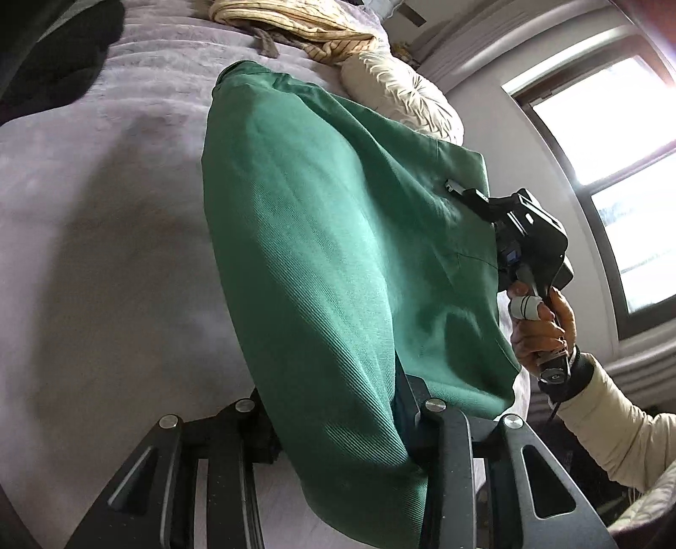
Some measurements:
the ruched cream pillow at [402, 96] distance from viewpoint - 46 centimetres
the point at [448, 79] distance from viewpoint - 100 centimetres
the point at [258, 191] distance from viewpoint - 8 centimetres
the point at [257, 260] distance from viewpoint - 7 centimetres
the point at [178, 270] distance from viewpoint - 20 centimetres
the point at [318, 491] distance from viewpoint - 6 centimetres
